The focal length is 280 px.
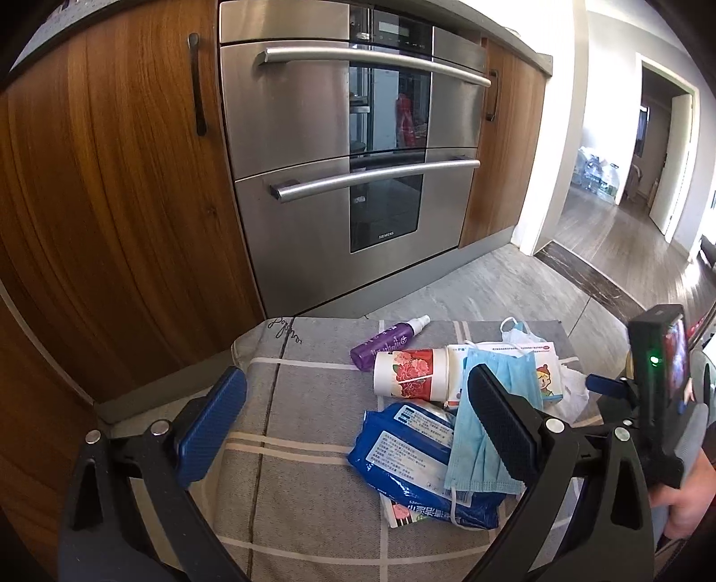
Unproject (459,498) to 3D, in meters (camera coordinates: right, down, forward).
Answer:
(0.097, 0.189, 0.188)

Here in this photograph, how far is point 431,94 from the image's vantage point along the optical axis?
42.7cm

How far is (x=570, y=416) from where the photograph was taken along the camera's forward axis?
9.72 inches

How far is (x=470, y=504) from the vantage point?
0.594 ft

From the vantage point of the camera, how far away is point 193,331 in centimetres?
44.7

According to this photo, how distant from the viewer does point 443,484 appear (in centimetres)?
20.2

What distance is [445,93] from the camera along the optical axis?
0.439 meters

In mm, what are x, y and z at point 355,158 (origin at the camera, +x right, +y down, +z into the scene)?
(0, -236, 439)

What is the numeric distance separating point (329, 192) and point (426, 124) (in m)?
0.253

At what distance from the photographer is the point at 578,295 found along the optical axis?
31.23 inches

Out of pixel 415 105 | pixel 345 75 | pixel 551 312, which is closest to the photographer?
pixel 345 75

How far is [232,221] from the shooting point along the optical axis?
0.383 meters

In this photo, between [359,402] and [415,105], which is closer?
[359,402]

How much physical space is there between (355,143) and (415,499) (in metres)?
0.501

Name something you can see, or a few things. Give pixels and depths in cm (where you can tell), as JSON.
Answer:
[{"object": "steel oven", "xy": [354, 170], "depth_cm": 45.2}, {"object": "doorway", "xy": [627, 188]}, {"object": "wipes pack", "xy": [412, 448], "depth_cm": 23.4}]

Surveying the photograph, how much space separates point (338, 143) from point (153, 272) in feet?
1.182

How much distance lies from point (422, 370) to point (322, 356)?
0.142 metres
